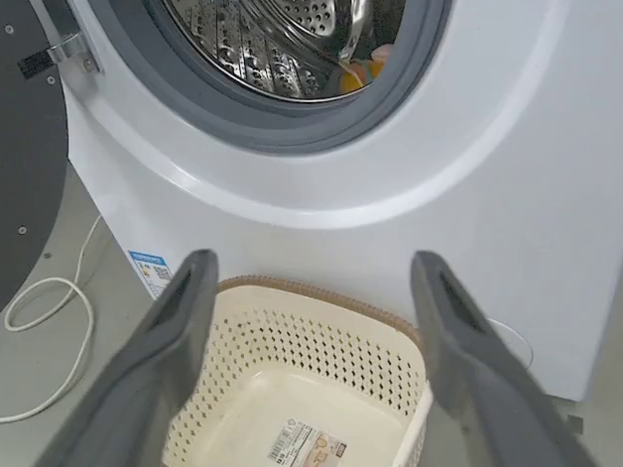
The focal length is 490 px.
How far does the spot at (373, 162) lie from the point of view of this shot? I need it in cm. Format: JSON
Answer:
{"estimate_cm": 44.9}
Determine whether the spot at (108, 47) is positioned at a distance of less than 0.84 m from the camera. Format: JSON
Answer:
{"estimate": true}
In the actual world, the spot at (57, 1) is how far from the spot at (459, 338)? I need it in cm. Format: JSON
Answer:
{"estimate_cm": 52.8}
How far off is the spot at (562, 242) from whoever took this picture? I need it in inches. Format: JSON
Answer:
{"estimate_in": 15.8}
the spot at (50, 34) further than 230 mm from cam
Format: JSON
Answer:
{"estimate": true}
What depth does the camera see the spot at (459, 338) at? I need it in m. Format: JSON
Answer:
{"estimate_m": 0.087}
